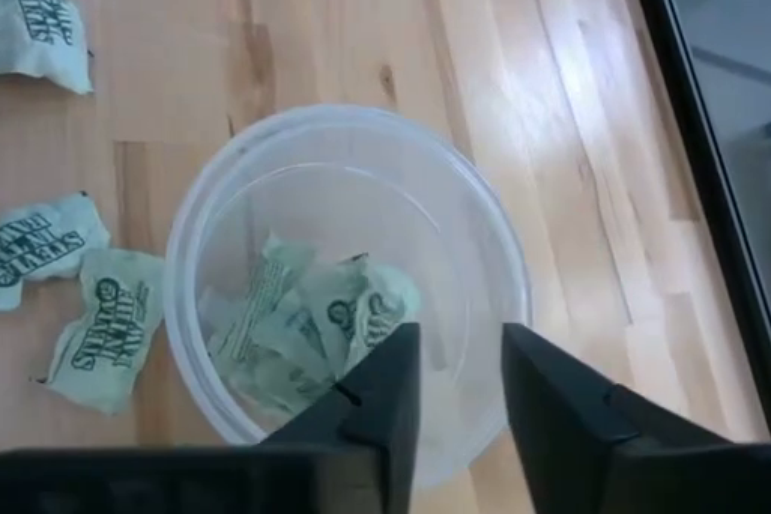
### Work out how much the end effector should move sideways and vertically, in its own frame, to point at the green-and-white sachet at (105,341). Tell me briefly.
Move 11.8 cm to the left and 2.5 cm down.

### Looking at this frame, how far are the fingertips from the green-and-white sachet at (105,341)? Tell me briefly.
About 12.9 cm straight-line.

